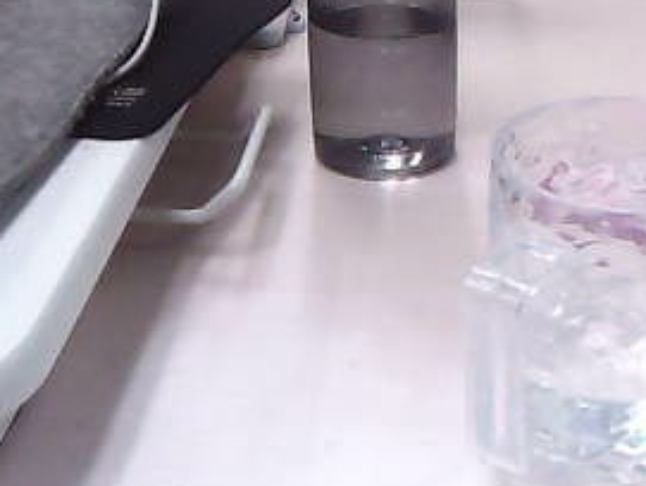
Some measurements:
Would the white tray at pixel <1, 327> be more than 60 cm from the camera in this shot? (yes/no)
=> No
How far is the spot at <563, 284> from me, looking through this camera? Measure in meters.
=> Roughly 0.279 m
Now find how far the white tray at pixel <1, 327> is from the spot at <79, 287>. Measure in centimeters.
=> Roughly 3.8 cm
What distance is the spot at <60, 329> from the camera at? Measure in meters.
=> Roughly 0.322 m
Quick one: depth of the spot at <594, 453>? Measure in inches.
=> Roughly 12.3 in
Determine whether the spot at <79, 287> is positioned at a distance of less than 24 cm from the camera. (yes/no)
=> No
